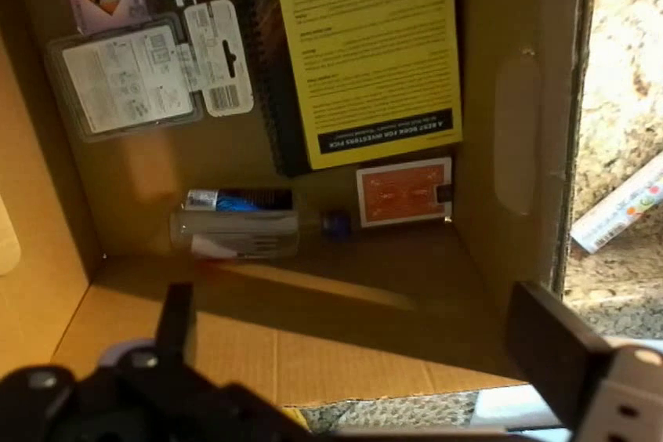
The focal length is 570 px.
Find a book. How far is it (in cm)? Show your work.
Position in the image: (347, 28)
Endpoints: (254, 72), (456, 59)
Size in the image = sqrt((456 - 254)**2 + (72 - 59)**2) = 202 px
Real size ~ 17.5 cm
Distance = focal length * real size / size in the image = 570 * 17.5 / 202 = 49.4 cm
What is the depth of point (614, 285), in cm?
53.7
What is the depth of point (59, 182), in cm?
53.7
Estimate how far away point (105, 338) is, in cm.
50.2
